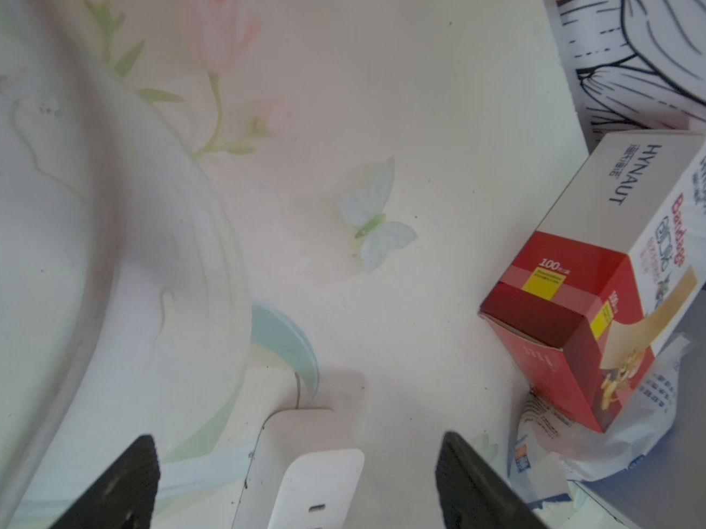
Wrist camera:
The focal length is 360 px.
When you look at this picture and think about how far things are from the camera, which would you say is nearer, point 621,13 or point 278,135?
point 278,135
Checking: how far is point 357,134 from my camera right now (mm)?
145
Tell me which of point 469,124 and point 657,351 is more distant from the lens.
point 657,351
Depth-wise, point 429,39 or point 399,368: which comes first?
point 429,39
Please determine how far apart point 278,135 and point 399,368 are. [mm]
128
